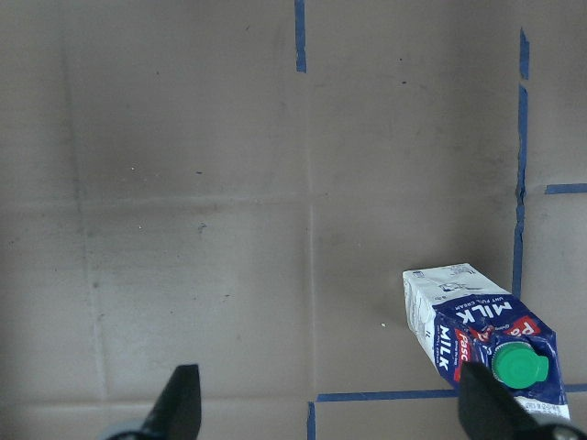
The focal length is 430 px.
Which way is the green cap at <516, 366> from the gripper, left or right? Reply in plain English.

With respect to the fingers, the green cap at <516, 366> is located on the right.

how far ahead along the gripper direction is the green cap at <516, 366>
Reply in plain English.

Only counting the approach direction, the green cap at <516, 366> is forward of the fingertip plane by 5.2 inches.

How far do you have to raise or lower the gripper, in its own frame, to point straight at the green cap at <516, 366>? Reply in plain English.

The TCP, moving up or down in the tool frame to center on the green cap at <516, 366>, needs to go 2.2 inches down.

